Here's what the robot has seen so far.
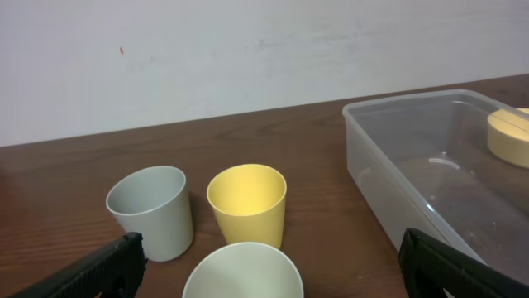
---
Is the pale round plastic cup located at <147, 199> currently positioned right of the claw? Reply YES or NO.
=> NO
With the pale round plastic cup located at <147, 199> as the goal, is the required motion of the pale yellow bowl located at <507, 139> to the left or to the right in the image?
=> Left
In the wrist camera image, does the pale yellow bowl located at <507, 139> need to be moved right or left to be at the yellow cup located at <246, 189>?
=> Left
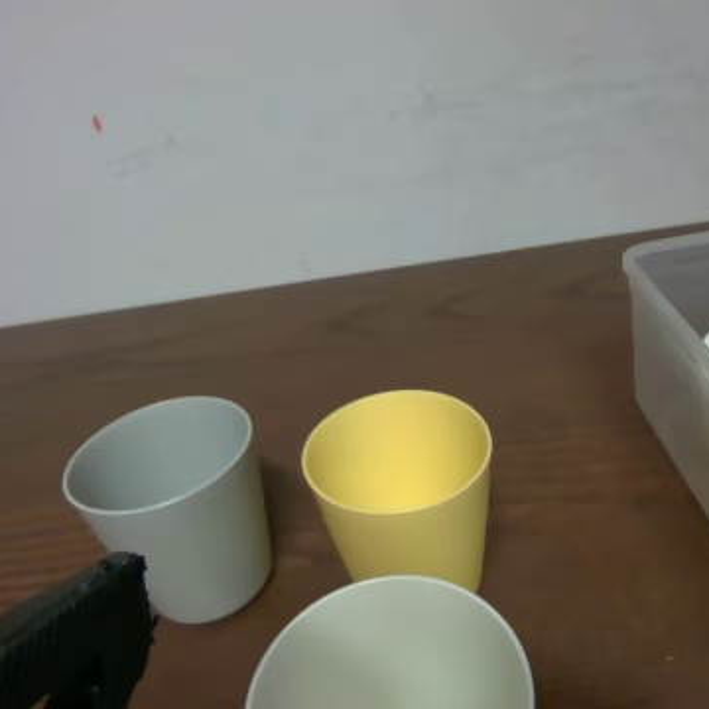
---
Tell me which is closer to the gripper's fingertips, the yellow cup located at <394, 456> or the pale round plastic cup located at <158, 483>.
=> The yellow cup
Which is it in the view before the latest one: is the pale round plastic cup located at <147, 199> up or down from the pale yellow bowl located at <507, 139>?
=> Down
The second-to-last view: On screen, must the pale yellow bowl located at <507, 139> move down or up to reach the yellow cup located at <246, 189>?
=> Down
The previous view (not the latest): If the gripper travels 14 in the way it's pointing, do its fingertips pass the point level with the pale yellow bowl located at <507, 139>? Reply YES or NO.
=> YES
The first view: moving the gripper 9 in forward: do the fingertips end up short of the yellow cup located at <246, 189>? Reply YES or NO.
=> NO
